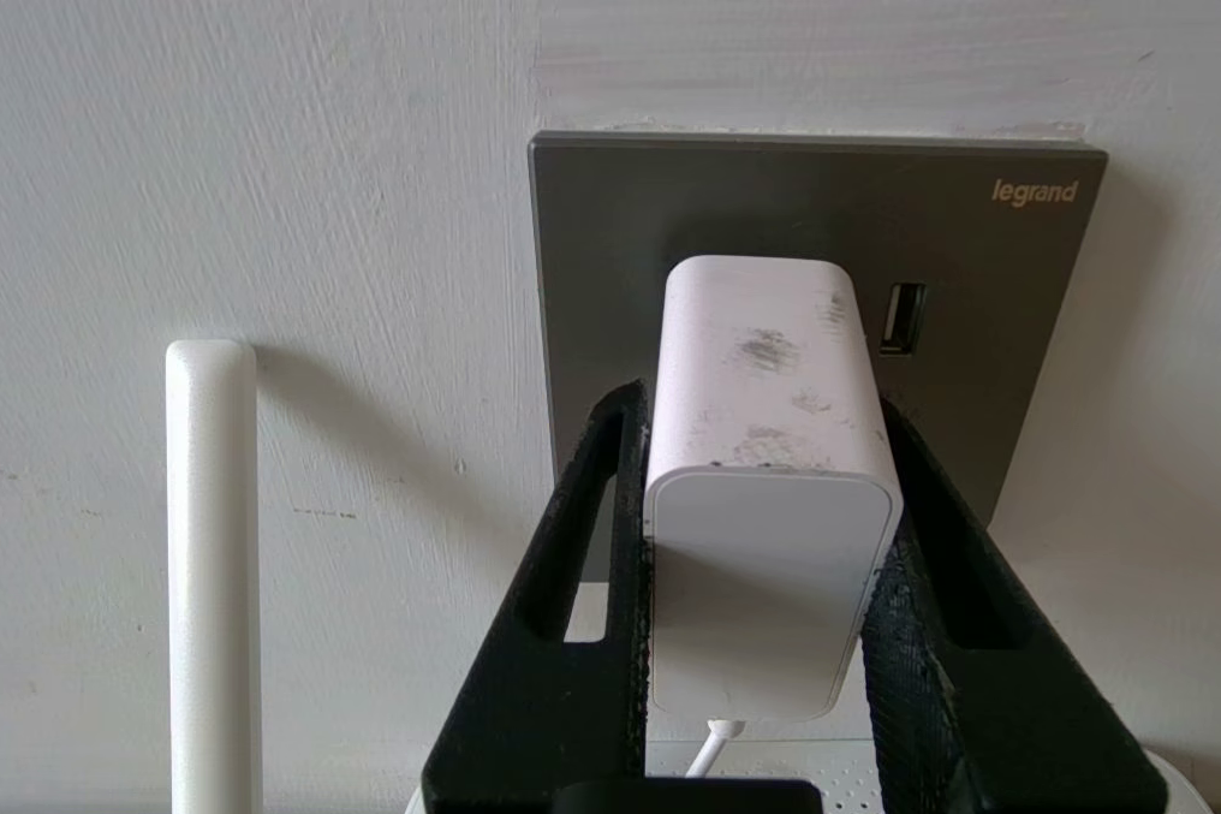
A hand reaching in from which edge of the photo is more likely to knock the dark grey wall socket, left or right?
right
Which image direction, left or right, takes a centred tool away from the dark grey wall socket?
left
